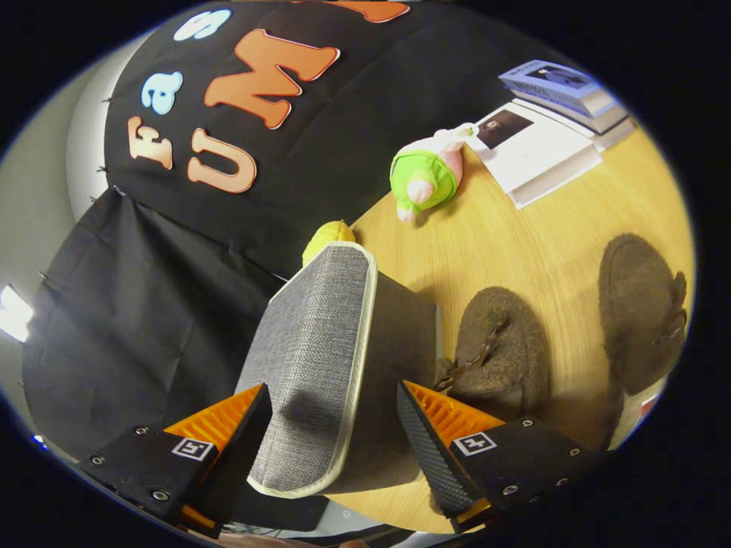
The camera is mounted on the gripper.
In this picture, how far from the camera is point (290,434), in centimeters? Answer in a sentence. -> Point (290,434) appears at a camera distance of 12 centimeters.
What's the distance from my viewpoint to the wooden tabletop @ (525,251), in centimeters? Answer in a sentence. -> Seen from the camera, the wooden tabletop @ (525,251) lies at a depth of 24 centimeters.
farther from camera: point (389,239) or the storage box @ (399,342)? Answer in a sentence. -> Of point (389,239) and the storage box @ (399,342), the one farther from the camera is point (389,239).
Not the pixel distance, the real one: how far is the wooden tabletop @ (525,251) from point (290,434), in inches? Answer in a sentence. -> Point (290,434) lies at a distance from the wooden tabletop @ (525,251) of about 12 inches.
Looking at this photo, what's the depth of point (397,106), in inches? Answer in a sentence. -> Point (397,106) has a depth from the camera of 19 inches.
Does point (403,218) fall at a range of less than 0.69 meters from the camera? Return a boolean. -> True
